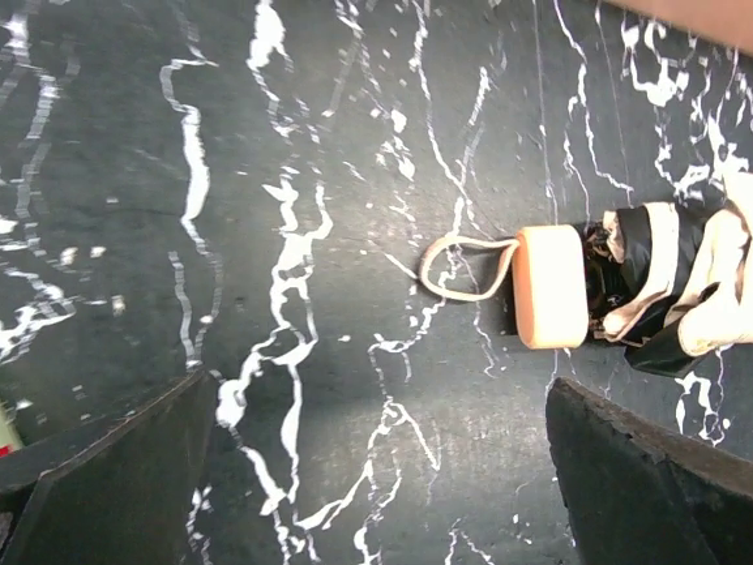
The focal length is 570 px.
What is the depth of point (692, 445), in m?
0.098
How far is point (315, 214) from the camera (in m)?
0.251
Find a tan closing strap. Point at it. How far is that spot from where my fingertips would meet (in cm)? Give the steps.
Where the fingertips would meet: at (375, 385), depth ≈ 14.9 cm
Tan closing strap: at (453, 240), depth ≈ 25.6 cm
Ahead = object depth − fingertip depth = 25.6 − 14.9 = 10.7 cm
Right of the fingertips ≈ 3.4 cm
Down from the fingertips ≈ -5.3 cm
Total distance = √(ahead² + right² + down²) = √(10.7² + 3.4² + (-5.3)²) = 12.4 cm
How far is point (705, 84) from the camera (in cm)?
27.9
